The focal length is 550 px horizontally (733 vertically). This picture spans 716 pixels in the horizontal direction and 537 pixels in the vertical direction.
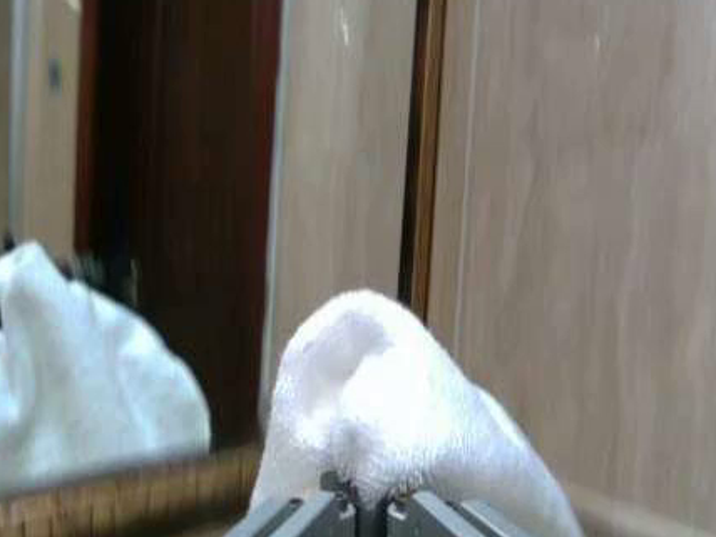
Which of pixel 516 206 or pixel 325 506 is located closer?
pixel 325 506

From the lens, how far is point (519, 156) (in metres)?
0.647

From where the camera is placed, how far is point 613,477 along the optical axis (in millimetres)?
555

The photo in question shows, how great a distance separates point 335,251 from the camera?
32.68 inches

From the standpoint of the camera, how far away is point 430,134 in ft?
2.030

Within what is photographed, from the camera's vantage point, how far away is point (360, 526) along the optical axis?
0.178 m

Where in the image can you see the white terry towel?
(380, 398)

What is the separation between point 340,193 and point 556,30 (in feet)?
1.108

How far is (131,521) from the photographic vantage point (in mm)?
359

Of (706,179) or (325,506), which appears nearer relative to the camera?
(325,506)

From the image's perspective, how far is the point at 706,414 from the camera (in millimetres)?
510

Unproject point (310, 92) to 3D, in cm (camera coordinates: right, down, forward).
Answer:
(-7.8, -21.0, 88.3)

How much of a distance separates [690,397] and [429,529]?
465 millimetres

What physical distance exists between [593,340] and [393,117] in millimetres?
346

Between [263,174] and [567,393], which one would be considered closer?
[567,393]

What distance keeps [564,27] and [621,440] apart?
34.0 cm

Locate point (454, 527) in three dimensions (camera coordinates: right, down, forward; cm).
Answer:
(2.6, 5.3, 14.8)

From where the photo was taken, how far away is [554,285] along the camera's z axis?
1.999ft
